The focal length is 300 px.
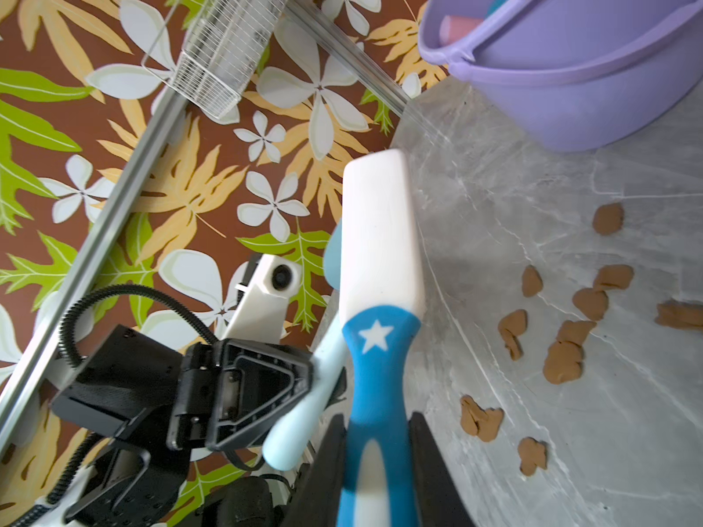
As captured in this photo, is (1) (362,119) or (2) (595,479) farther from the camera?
(1) (362,119)

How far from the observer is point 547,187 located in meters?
0.307

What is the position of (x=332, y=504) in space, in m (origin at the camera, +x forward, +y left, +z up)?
(0.065, 0.004, -0.049)

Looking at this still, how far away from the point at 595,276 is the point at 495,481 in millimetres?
186

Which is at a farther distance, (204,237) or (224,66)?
(204,237)

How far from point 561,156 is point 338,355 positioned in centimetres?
31.2

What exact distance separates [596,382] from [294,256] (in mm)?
567

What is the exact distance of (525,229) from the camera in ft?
1.023

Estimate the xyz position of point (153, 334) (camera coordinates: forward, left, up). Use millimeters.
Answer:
(569, 358, -121)

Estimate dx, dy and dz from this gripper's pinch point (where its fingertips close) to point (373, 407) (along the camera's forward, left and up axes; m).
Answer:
(-0.010, 0.001, 0.012)

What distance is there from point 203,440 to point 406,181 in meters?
0.208

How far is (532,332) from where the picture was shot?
267mm

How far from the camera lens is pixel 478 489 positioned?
25.8 centimetres

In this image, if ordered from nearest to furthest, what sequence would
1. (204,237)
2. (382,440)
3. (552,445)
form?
1. (382,440)
2. (552,445)
3. (204,237)

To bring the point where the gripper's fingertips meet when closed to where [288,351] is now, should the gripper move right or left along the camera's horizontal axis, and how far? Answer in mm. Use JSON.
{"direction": "left", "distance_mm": 58}

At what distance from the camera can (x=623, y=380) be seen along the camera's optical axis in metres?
0.199

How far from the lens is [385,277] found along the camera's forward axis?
11.5 centimetres

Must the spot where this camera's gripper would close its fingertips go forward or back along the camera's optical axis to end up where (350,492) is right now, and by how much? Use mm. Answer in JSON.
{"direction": "back", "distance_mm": 22}

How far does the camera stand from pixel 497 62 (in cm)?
21.2

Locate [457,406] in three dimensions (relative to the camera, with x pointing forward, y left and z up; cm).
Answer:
(30.5, -11.3, -14.0)

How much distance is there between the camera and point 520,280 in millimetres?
295

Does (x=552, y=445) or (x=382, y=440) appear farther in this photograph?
(x=552, y=445)

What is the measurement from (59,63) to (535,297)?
729 mm

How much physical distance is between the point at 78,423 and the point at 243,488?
20.9 centimetres

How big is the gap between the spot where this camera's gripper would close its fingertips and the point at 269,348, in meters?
0.132

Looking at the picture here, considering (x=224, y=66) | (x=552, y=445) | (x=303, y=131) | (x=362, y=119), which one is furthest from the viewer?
(x=362, y=119)

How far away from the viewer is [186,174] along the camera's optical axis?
57.2cm
